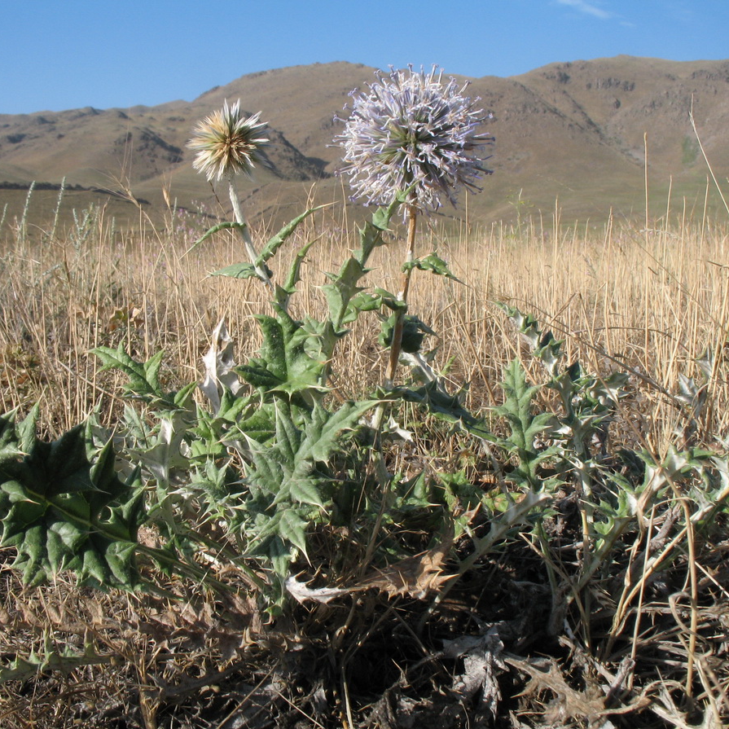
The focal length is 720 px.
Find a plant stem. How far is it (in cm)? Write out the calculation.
Pixel: (403, 297)
Edge pixels: (389, 385), (415, 205)
Apparent size = √((415 − 389)² + (385 − 205)²) = 182 px
Physical size ≈ 6.2 cm
Depth = focal length × physical size ÷ apparent size = 720 × 6.2 ÷ 182 = 24.5 cm
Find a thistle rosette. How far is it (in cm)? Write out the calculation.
Pixel: (413, 138)
Edge pixels: (336, 142), (491, 137)
Apparent size = √((491 − 336)² + (142 − 137)²) = 155 px
Physical size ≈ 6.0 cm
Depth = focal length × physical size ÷ apparent size = 720 × 6.0 ÷ 155 = 27.9 cm
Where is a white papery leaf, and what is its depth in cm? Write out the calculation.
Pixel: (219, 366)
Edge pixels: (217, 411), (222, 318)
Apparent size = √((222 − 217)² + (411 − 318)²) = 93 px
Physical size ≈ 3.5 cm
Depth = focal length × physical size ÷ apparent size = 720 × 3.5 ÷ 93 = 27.1 cm
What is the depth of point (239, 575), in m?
0.260
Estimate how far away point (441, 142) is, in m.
0.275
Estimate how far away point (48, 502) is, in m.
0.196
